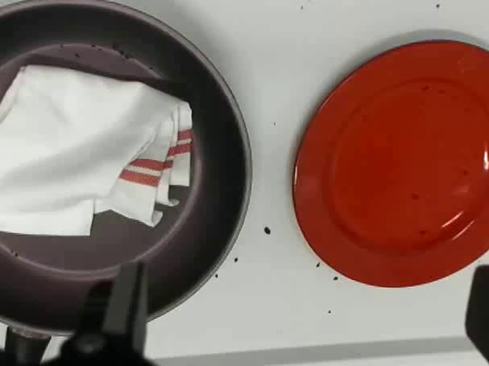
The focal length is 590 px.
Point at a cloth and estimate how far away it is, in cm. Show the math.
Location: (56, 154)
Opposite edges: (57, 236), (87, 73)
Apparent span = √((87 - 57)² + (236 - 73)²) = 166 px
Actual span ≈ 15.5 cm
Depth = focal length × actual span / apparent span = 590 × 15.5 / 166 = 55.1 cm
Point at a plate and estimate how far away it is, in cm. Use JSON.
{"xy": [415, 178], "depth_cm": 61.2}
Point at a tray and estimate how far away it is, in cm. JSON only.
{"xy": [275, 50], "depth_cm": 55.2}
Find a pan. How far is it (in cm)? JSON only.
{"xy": [64, 257], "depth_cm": 59.5}
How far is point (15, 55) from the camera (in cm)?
52.1
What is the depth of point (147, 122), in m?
0.528
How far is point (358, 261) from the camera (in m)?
0.628
